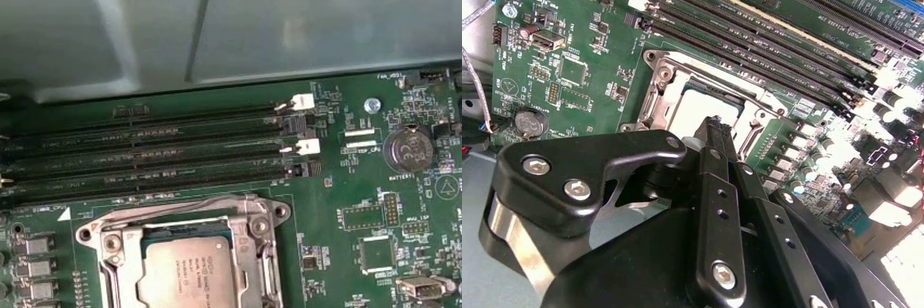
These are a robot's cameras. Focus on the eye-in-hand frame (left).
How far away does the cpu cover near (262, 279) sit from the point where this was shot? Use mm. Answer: 201
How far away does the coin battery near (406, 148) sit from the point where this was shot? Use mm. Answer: 205
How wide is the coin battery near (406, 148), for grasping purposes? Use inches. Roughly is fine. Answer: 1
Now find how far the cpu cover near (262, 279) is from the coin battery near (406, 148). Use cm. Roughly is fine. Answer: 9
